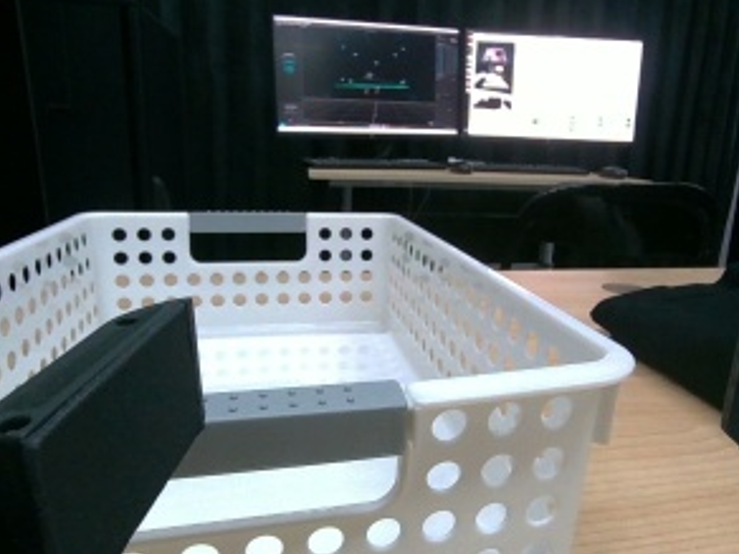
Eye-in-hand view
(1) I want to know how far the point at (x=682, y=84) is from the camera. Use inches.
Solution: 89.6 in
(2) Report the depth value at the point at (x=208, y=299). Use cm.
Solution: 38.9 cm
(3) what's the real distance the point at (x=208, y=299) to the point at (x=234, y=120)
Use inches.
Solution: 72.6 in
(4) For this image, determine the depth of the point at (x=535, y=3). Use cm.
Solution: 212.8 cm
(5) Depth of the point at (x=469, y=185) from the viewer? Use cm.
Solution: 153.4 cm
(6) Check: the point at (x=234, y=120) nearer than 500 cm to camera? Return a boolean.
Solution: true
